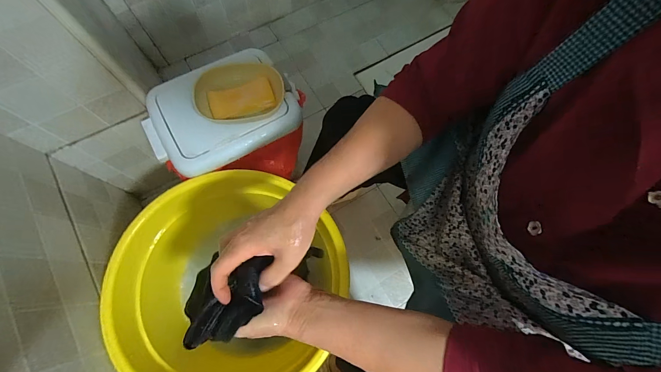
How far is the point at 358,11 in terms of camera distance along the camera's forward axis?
1.083 metres

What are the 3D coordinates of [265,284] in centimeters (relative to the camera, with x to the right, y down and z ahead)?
(-6.9, 10.6, 31.8)

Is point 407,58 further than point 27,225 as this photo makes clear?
Yes

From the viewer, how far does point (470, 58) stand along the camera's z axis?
0.328 m

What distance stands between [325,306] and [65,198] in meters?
0.535

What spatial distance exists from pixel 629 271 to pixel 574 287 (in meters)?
0.042

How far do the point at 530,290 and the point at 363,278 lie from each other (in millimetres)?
565

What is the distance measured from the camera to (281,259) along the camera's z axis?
0.304 metres

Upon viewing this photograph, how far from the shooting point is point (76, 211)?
21.46 inches

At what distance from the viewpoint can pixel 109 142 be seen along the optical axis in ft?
2.007

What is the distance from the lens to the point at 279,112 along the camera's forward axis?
53.9cm

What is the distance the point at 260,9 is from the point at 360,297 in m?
0.971

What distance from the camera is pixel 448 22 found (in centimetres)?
110.0

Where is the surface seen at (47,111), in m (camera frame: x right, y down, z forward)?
(-0.460, -0.121, 0.483)

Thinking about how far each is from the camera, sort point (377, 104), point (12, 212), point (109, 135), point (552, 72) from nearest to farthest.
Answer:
point (552, 72) → point (377, 104) → point (12, 212) → point (109, 135)

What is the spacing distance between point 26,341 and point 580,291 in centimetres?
55.9

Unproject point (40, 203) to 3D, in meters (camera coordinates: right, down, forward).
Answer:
(-0.461, 0.027, 0.472)

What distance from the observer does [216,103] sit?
52.2cm

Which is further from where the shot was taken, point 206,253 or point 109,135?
point 206,253

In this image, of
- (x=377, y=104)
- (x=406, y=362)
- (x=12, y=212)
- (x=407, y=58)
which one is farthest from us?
(x=407, y=58)

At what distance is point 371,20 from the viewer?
1.089 m

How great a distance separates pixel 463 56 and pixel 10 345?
592 millimetres

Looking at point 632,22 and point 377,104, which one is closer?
point 632,22
